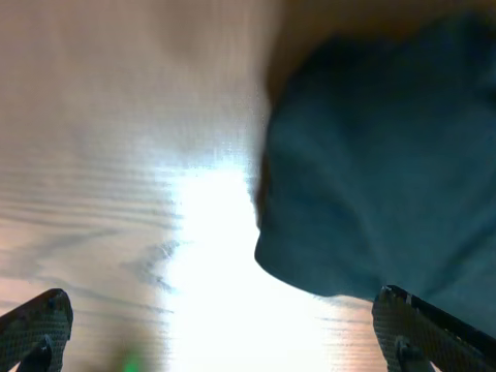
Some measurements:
How should the jaws travel relative to themselves to get to the garment @ (408, 155)?
That's 9.9 cm right, 0.9 cm up and 9.5 cm forward.
